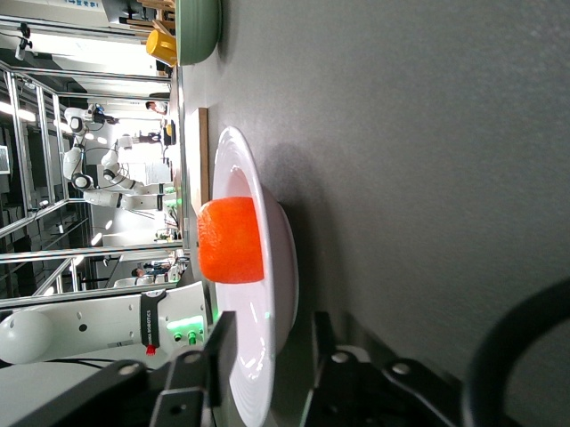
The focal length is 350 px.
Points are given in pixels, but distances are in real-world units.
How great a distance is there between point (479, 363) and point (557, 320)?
25 mm

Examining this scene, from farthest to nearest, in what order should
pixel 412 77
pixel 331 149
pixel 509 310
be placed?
pixel 331 149
pixel 412 77
pixel 509 310

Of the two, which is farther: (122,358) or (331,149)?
(122,358)

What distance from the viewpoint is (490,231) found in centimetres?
8.9

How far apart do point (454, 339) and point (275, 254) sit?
0.314 ft

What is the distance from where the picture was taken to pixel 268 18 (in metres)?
0.261

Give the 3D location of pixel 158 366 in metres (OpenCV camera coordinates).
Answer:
(-0.276, 0.325, 0.733)

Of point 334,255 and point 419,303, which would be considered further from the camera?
point 334,255

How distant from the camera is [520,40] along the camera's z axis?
79 mm

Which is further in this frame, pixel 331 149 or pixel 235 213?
pixel 235 213

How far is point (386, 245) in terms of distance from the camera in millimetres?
133

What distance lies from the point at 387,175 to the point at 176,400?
102 mm

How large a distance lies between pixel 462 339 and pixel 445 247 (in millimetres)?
27

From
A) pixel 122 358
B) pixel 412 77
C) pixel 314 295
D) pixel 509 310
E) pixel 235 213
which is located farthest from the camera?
pixel 122 358

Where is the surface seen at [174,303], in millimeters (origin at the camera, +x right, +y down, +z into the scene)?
(-255, 200, 771)

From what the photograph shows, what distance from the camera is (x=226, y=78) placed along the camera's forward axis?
44.7 centimetres

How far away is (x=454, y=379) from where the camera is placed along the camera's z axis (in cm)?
10.3

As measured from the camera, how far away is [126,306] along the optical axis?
738 millimetres

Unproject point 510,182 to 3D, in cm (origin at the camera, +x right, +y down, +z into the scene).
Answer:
(5.4, -0.8, 8.3)

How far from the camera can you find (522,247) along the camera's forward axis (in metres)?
0.081

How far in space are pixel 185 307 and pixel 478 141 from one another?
774mm

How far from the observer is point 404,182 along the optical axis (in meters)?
0.121

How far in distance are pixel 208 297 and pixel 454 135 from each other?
76.9 cm
